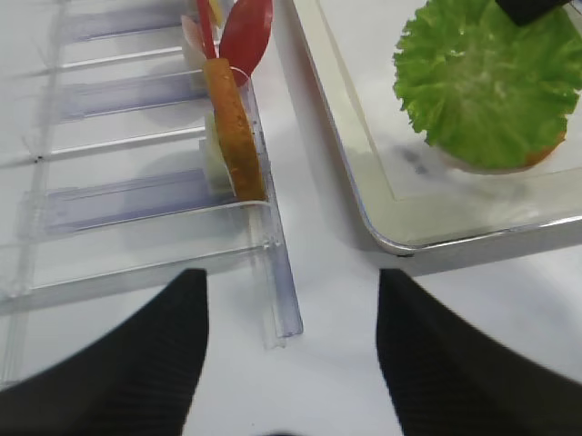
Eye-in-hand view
> From this vantage point, how far off is the spot at (324, 321)? (Unit: mm) Roughly is fine. Say it as you would aloud.
two hundred eighty-seven millimetres
> What distance separates the spot at (287, 125) from the camera? (Unit: mm) Roughly is fine. Say it as you would aloud.
three hundred seventy millimetres
> Estimate the camera's range to the spot at (49, 281). (Unit: mm) Roughly is fine. Say it as you would aloud.
three hundred one millimetres
